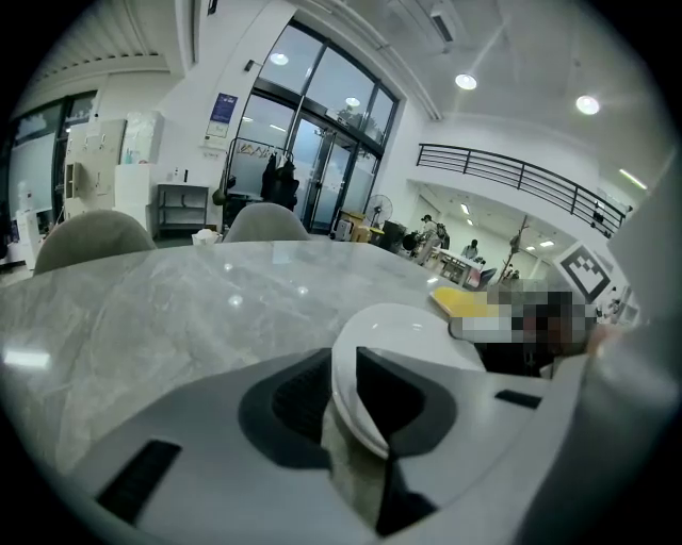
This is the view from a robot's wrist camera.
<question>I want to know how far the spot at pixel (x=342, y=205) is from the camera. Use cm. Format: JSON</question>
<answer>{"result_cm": 392}</answer>
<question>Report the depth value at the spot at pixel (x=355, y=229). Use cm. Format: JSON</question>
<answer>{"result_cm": 353}</answer>
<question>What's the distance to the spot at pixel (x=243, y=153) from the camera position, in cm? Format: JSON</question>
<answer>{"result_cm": 200}</answer>
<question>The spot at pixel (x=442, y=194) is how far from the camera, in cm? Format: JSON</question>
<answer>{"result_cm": 460}</answer>
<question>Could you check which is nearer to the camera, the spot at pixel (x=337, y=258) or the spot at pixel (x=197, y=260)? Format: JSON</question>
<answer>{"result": "spot at pixel (x=197, y=260)"}</answer>
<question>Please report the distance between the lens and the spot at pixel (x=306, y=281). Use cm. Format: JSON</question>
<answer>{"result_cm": 25}</answer>
